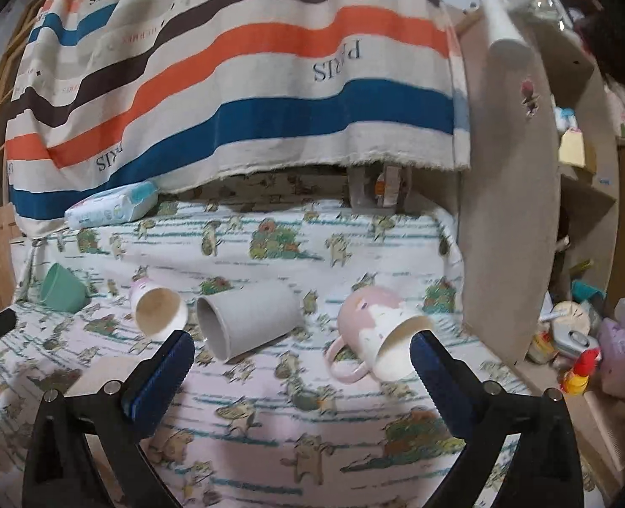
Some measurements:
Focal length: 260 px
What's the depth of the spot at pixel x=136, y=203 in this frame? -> Its depth is about 39 centimetres.
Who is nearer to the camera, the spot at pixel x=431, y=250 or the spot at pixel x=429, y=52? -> The spot at pixel x=429, y=52 is nearer the lens.
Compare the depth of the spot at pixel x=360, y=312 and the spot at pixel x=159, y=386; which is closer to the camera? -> That would be the spot at pixel x=159, y=386.
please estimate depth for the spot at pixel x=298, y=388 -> Looks like 24 centimetres.
